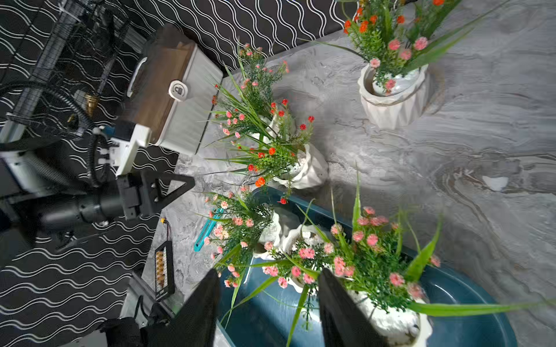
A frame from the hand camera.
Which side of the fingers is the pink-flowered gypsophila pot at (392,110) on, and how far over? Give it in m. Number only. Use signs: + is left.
-0.177

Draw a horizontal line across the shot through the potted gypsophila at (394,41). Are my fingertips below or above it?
below

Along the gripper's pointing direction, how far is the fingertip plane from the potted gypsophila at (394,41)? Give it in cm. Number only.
17.2

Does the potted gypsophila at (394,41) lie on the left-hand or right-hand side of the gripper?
right

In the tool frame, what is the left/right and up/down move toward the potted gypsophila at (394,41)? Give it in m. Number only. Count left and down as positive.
[-0.126, -0.109]

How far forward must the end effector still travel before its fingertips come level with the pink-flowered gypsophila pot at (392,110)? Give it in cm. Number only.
23.0

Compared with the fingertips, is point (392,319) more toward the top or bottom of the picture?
bottom

